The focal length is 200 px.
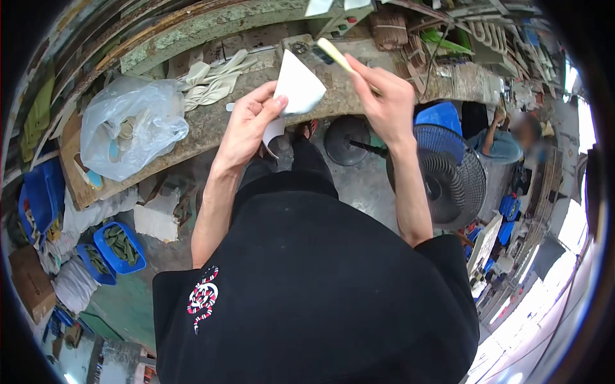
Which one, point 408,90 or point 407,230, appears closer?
point 408,90

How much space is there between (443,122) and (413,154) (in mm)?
1384

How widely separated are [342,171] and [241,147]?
1.377 m

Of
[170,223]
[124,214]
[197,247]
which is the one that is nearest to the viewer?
[197,247]

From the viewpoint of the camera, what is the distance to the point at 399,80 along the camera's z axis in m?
0.215

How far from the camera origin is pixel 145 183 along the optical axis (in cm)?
122.2

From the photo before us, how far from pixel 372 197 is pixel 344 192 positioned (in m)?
0.332

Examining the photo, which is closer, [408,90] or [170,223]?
[408,90]

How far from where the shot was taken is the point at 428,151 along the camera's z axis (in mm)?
529

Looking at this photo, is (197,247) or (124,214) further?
(124,214)

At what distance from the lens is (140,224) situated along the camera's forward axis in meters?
0.898

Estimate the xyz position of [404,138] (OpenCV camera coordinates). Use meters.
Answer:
(0.153, -0.082, 0.253)

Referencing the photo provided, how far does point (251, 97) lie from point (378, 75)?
176mm

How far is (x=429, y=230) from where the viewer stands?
13.83 inches

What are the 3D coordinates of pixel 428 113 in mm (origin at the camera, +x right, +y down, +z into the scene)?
(969, -606, 1172)

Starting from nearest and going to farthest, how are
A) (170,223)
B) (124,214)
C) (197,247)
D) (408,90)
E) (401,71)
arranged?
(408,90) → (197,247) → (401,71) → (170,223) → (124,214)

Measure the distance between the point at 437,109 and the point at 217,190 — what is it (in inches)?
63.50

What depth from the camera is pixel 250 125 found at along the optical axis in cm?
23.9

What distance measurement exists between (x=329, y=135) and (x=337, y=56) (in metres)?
1.244

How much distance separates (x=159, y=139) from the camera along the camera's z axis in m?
0.484

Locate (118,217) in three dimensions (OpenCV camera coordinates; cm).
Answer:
(-163.1, 21.3, 119.9)

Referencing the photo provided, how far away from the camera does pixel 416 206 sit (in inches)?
12.70

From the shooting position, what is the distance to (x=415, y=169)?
11.27 inches
